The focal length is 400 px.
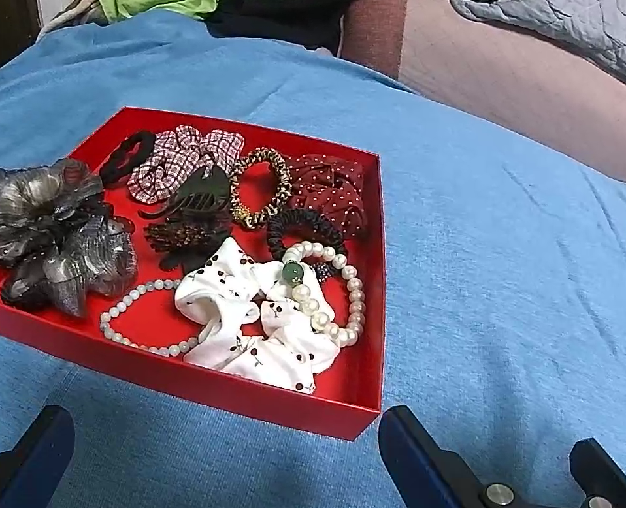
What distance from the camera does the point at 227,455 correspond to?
6.65 inches

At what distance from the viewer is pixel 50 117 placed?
14.31 inches

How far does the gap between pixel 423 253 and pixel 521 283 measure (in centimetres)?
9.5

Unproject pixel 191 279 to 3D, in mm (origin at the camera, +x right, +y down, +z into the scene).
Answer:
(-62, 12, 198)

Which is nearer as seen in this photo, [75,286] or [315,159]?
[75,286]

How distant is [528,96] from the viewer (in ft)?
1.948

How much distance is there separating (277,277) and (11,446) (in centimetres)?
17.1

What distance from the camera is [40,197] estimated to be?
0.620 ft

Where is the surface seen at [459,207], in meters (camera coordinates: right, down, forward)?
(0.143, -0.047, 0.371)

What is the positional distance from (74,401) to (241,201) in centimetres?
18.9

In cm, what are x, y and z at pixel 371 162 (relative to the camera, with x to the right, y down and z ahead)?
(5.2, -7.8, 33.7)

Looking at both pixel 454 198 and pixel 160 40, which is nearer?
pixel 454 198

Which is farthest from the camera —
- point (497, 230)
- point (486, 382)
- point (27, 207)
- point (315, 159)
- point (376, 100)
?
point (376, 100)

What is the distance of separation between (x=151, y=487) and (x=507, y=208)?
1.325 feet

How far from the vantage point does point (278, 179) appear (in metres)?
0.280

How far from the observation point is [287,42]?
0.630 metres

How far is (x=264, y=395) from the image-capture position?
0.552 feet

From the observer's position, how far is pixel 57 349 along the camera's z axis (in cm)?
17.5

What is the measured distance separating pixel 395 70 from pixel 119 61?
436 mm

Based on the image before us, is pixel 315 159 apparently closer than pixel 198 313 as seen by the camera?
No

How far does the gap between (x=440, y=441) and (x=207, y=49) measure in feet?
1.941

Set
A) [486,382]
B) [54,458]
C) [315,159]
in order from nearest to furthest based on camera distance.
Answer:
[54,458], [486,382], [315,159]

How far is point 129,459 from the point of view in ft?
0.512
